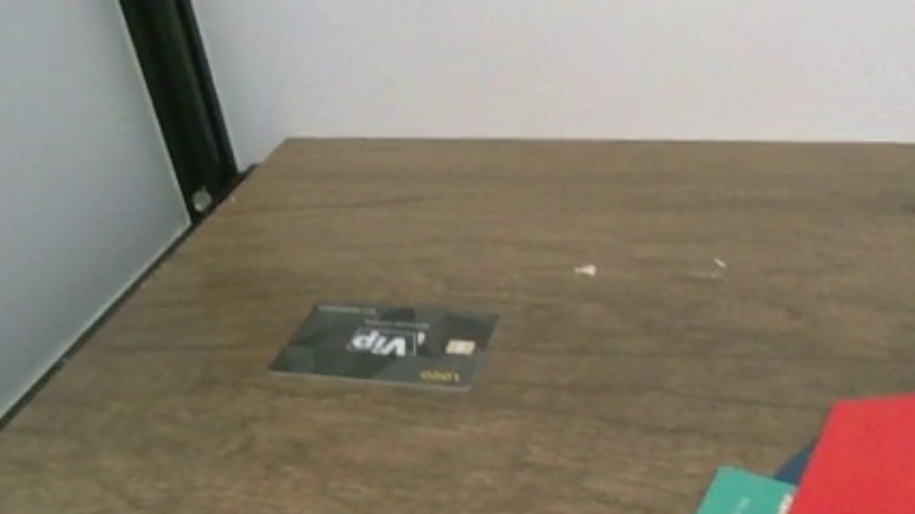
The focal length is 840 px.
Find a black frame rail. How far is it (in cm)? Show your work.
Pixel: (176, 46)
Edge pixels: (130, 38), (194, 17)
Span in pixels = sqrt((194 - 130)**2 + (38 - 17)**2) = 67 px
Actual span ~ 3.9 cm
Depth = focal length * actual span / span in pixels = 840 * 3.9 / 67 = 48.9 cm
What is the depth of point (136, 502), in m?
0.285
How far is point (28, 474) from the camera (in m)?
0.298
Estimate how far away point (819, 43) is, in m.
0.482
